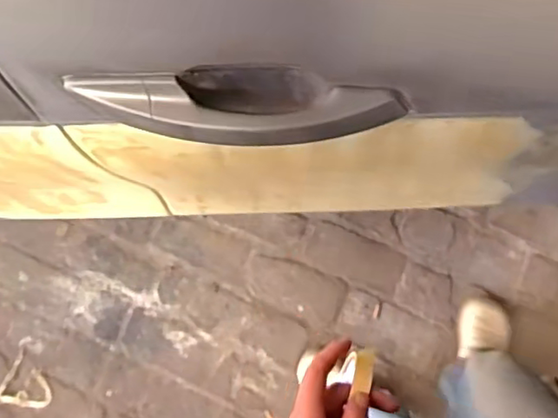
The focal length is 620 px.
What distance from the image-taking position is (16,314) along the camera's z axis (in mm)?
1459

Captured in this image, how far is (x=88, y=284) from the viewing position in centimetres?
148.6

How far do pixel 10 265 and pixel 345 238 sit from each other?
2.615 ft

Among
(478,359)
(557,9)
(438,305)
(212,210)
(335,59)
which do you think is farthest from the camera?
(438,305)

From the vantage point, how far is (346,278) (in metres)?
1.45

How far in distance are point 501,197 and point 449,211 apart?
573mm

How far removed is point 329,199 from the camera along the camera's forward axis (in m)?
0.83

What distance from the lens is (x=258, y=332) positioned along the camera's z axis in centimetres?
145.5

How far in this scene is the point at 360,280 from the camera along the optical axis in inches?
56.92

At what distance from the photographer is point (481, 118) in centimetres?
53.4

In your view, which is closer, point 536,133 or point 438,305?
point 536,133

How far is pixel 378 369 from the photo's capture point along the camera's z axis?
143.5 cm

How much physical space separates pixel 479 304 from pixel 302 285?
0.40m

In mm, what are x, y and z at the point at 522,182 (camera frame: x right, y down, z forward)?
(323, -35, 825)

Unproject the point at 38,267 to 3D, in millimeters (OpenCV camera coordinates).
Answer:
(-565, 138, 1471)

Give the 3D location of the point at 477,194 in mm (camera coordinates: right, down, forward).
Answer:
(264, -19, 827)

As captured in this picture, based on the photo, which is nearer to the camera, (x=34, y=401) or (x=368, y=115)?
(x=368, y=115)

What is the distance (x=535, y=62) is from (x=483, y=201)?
1.302ft

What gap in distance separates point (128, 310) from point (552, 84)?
1172 mm

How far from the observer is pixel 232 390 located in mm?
1436

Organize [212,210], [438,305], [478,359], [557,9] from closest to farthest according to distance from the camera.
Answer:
[557,9] < [212,210] < [478,359] < [438,305]

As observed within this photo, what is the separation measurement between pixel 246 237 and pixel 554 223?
2.283 ft

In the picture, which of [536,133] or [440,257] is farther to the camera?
[440,257]
